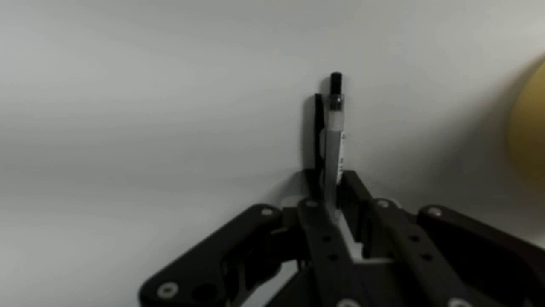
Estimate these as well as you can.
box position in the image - box not found
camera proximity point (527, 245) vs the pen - point (527, 245)
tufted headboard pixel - not found
